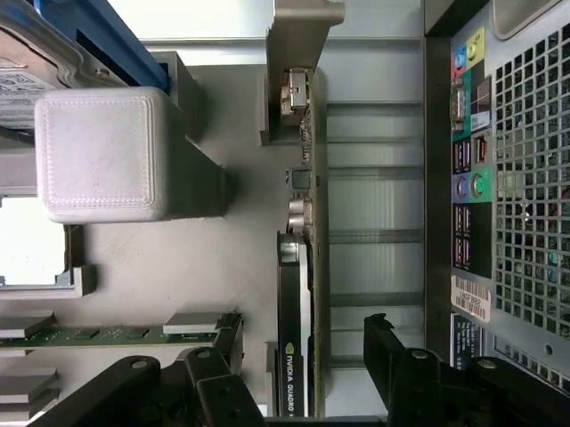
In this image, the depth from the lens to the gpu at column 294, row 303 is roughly 0.139 meters.
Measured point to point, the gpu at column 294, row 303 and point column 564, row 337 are 0.098 meters apart.
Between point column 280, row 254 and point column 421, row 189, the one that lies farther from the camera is point column 421, row 189.
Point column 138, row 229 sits 0.213 meters from the camera.
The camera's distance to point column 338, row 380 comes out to 0.223 meters.
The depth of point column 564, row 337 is 0.125 meters.
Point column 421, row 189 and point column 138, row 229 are 0.176 meters apart.
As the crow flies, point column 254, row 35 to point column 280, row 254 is 0.148 meters.
